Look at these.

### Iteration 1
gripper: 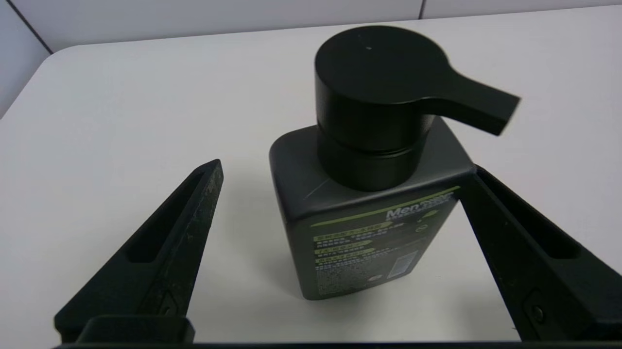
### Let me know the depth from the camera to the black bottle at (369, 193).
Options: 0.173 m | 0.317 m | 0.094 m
0.094 m

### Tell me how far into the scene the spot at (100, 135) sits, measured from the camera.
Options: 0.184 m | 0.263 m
0.263 m


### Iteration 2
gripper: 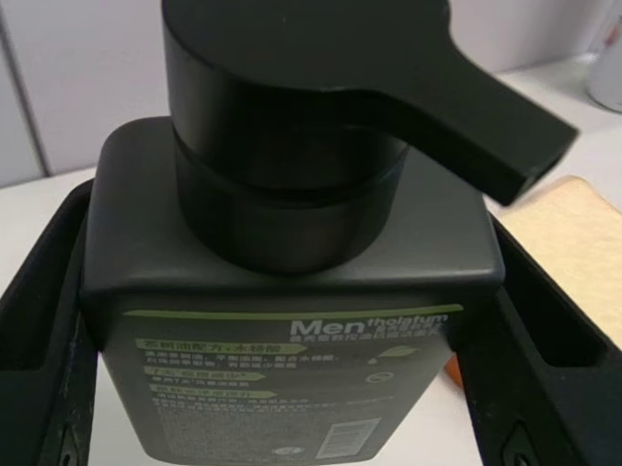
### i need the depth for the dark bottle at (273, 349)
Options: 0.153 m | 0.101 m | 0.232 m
0.101 m

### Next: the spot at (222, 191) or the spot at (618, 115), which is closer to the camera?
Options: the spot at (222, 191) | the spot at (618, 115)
the spot at (222, 191)

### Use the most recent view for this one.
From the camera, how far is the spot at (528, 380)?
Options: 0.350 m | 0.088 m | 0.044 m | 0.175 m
0.088 m

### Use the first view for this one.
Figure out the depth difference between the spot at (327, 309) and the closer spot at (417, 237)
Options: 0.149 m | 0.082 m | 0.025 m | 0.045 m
0.045 m


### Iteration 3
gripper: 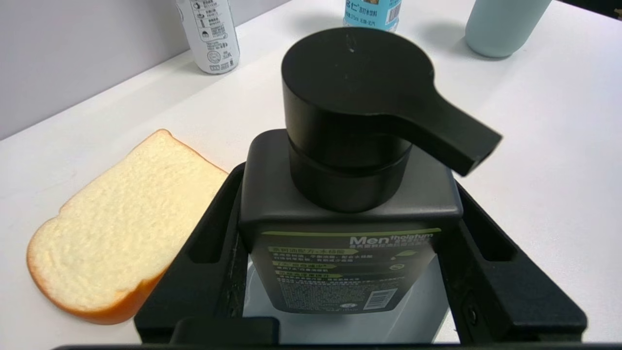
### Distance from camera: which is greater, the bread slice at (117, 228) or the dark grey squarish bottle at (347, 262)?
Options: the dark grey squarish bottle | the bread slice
the bread slice


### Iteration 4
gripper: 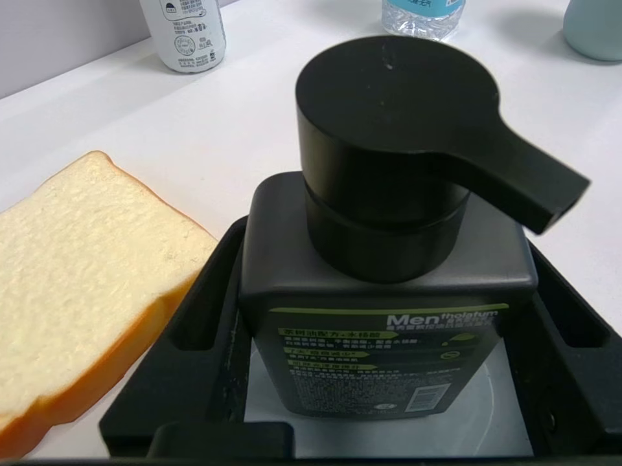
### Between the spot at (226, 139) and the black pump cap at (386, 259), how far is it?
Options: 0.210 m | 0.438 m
0.210 m

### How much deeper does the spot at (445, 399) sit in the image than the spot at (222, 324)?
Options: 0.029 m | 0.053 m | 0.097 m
0.053 m

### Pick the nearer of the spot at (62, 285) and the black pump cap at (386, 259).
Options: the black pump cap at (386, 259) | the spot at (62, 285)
the black pump cap at (386, 259)

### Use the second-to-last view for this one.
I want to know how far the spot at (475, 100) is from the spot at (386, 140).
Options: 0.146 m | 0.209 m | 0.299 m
0.299 m

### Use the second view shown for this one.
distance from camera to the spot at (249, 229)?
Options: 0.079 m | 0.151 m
0.079 m


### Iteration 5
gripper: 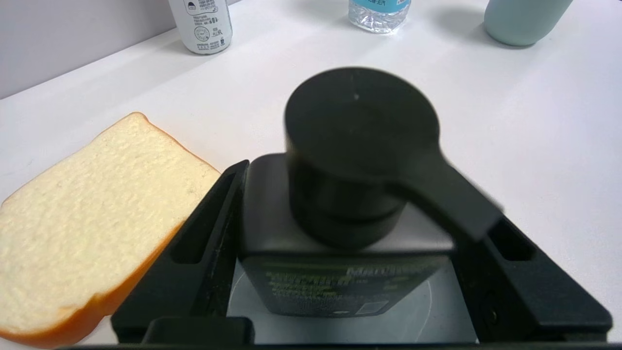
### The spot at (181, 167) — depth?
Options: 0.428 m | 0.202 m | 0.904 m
0.202 m

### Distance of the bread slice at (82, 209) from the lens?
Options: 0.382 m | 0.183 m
0.183 m

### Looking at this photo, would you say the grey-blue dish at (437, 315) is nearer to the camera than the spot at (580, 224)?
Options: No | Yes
Yes

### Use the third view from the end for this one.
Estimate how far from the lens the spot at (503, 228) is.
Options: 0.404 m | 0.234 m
0.234 m

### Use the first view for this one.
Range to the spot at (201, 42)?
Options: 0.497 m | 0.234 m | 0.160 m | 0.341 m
0.341 m

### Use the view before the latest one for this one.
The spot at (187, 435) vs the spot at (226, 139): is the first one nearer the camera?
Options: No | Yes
Yes

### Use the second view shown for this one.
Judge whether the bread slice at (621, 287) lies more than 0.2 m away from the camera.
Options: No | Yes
Yes

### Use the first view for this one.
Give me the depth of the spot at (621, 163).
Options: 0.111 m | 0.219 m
0.219 m

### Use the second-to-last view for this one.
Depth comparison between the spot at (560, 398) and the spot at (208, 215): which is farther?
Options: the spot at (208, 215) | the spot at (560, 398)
the spot at (208, 215)

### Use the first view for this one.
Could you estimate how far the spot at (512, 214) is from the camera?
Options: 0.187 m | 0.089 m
0.089 m

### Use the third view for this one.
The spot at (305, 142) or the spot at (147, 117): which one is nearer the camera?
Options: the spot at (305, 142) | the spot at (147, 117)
the spot at (305, 142)

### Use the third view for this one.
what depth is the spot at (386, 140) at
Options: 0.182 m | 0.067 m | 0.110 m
0.067 m

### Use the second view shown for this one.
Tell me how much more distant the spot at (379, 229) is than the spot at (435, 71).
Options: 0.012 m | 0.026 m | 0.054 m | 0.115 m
0.026 m

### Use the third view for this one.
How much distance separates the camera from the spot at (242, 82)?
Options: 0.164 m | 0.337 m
0.337 m

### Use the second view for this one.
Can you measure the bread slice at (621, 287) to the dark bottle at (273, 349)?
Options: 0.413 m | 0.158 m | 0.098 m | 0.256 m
0.256 m

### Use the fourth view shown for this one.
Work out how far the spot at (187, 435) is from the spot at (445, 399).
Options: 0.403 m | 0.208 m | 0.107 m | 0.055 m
0.107 m

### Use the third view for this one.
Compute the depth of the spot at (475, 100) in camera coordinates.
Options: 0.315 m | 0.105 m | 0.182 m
0.315 m

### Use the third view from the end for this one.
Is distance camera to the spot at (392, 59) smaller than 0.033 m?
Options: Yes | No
No

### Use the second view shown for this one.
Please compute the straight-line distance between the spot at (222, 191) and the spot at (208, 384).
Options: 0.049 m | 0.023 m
0.049 m

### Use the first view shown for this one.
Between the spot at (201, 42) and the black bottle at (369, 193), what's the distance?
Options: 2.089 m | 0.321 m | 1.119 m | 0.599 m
0.321 m

